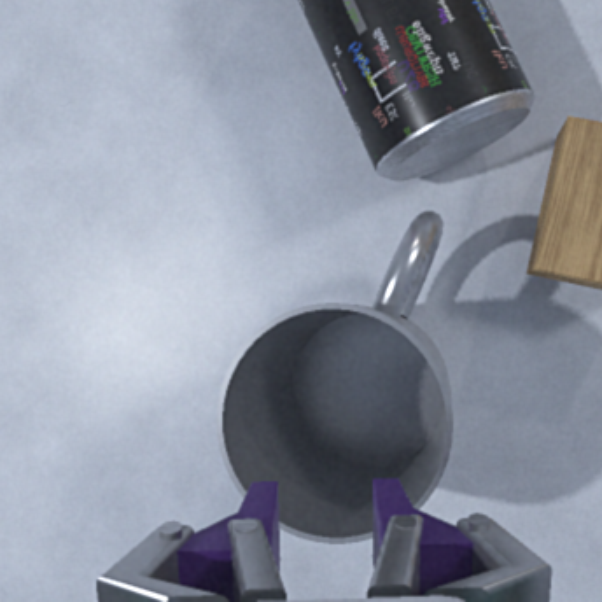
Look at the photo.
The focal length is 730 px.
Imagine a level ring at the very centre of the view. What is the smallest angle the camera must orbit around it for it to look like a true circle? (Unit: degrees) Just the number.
12
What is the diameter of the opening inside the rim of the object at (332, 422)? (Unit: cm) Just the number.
7.1
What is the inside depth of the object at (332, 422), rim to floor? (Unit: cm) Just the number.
9.0
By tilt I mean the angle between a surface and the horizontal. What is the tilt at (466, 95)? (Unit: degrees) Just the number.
12
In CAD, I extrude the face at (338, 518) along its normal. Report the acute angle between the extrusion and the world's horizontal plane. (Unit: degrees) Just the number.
1
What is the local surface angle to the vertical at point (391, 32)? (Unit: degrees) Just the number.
77
